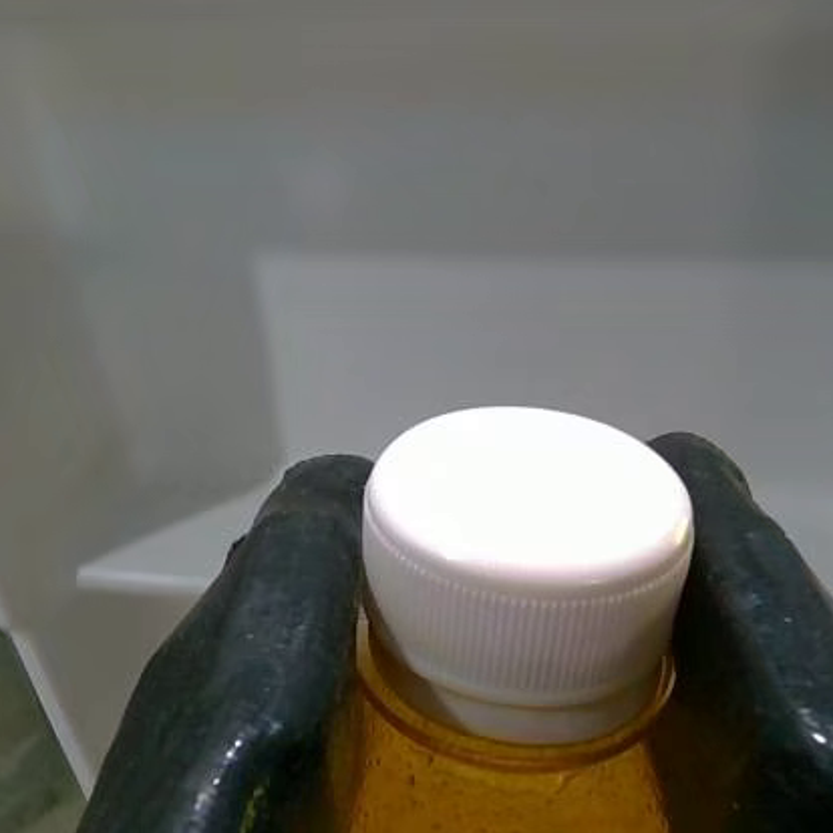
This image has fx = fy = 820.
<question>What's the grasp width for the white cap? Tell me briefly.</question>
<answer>Somewhere near 0.027 m.</answer>
